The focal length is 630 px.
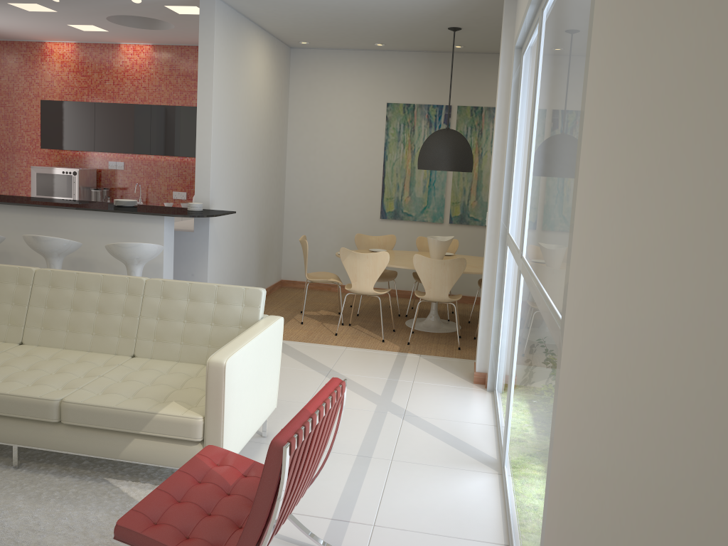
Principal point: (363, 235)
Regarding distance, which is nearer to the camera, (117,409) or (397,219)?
(117,409)

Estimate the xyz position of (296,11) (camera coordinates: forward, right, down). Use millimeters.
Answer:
(6264, -676, -2231)

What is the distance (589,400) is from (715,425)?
0.60 meters

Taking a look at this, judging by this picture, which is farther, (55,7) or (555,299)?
(55,7)

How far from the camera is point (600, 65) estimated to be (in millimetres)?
1324

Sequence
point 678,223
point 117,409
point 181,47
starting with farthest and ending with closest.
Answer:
point 181,47 > point 117,409 > point 678,223

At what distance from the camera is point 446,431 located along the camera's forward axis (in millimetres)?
4175

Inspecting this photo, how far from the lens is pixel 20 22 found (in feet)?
25.0

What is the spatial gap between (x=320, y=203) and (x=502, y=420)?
487 cm

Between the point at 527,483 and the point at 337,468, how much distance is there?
4.44ft

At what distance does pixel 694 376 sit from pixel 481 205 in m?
7.48

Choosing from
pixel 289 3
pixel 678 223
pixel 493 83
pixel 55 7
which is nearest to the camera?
pixel 678 223

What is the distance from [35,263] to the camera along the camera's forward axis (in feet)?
18.8

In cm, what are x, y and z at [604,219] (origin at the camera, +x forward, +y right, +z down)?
(117, 45, -3)

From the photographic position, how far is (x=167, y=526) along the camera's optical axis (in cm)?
230

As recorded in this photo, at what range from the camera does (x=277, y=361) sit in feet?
12.9

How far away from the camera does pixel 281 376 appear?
5.05m

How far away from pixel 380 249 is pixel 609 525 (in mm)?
6505

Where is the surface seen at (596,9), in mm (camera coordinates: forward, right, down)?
(1422, 525, -511)

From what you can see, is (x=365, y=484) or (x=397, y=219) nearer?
(x=365, y=484)

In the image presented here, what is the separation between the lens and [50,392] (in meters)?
3.33

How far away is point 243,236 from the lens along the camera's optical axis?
7.02 meters

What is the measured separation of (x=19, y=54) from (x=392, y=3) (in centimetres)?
607
